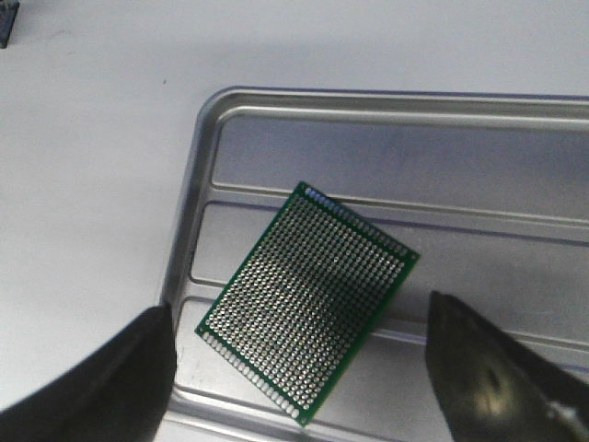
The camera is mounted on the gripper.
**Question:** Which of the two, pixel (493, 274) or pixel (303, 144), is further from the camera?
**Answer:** Pixel (303, 144)

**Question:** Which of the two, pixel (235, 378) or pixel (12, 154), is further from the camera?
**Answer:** Pixel (12, 154)

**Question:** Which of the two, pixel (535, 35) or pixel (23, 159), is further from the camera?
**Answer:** Pixel (23, 159)

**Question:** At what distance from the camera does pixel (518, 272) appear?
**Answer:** 17.6cm

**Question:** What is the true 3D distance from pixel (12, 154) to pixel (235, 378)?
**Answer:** 17.7cm

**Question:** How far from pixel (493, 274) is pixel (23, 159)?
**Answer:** 24.4cm

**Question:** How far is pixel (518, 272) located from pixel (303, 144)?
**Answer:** 10.6cm

